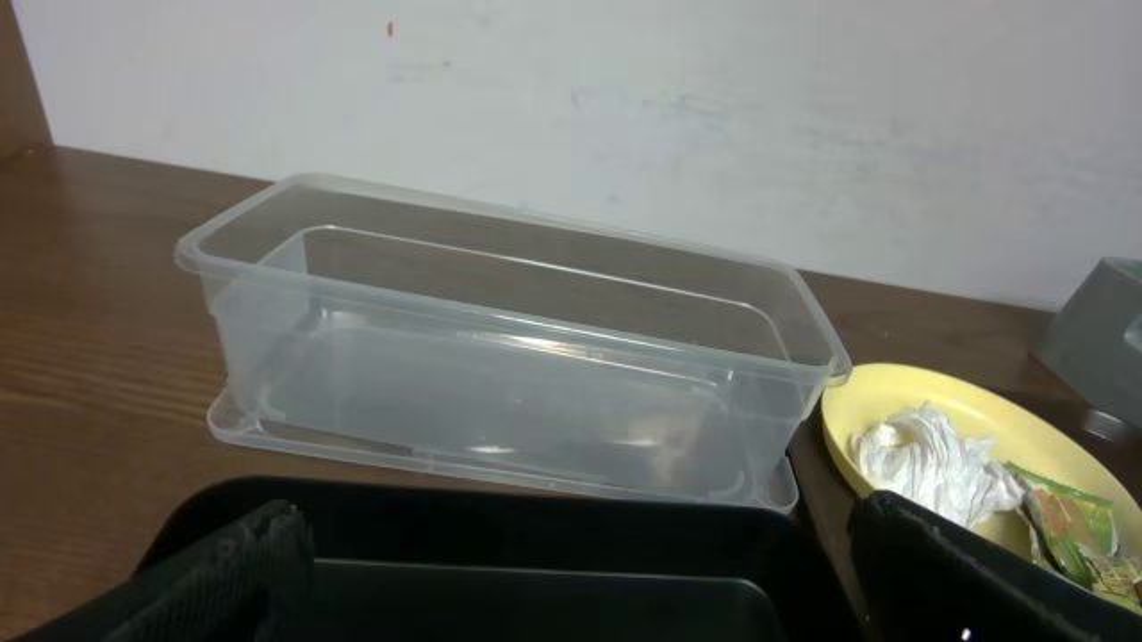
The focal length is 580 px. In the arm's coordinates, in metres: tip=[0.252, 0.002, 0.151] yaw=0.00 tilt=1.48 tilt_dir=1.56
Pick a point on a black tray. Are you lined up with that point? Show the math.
Black tray: pixel (450, 564)
Spot straight below the gripper: below the image
Offset right in the image ≈ -0.027 m
Offset up in the image ≈ 0.103 m
Image right, in the arm's axes = (cos(yaw), sin(yaw)) = (cos(0.00), sin(0.00)) = (1.000, 0.000)
Image up, in the arm's axes = (-sin(yaw), cos(yaw)) = (0.000, 1.000)
Move = offset right × image right + offset up × image up = -0.027 × (1.000, 0.000) + 0.103 × (0.000, 1.000) = (-0.027, 0.103) m
Target = tip + move = (0.252, 0.002) + (-0.027, 0.103) = (0.225, 0.105) m
Length of the move = √((-0.027)² + 0.103²) = 0.106 m
Lined up (within 0.02 m)? 0.106 ≥ 0.02, so no
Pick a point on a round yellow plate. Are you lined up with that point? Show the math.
Round yellow plate: pixel (885, 389)
Spot straight below the gripper: below the image
Offset right in the image ≈ 0.260 m
Offset up in the image ≈ 0.276 m
Image right, in the arm's axes = (cos(yaw), sin(yaw)) = (cos(0.00), sin(0.00)) = (1.000, 0.000)
Image up, in the arm's axes = (-sin(yaw), cos(yaw)) = (0.000, 1.000)
Move = offset right × image right + offset up × image up = 0.260 × (1.000, 0.000) + 0.276 × (0.000, 1.000) = (0.260, 0.276) m
Target = tip + move = (0.252, 0.002) + (0.260, 0.276) = (0.512, 0.278) m
Length of the move = √(0.260² + 0.276²) = 0.379 m
Lined up (within 0.02 m)? 0.379 ≥ 0.02, so no
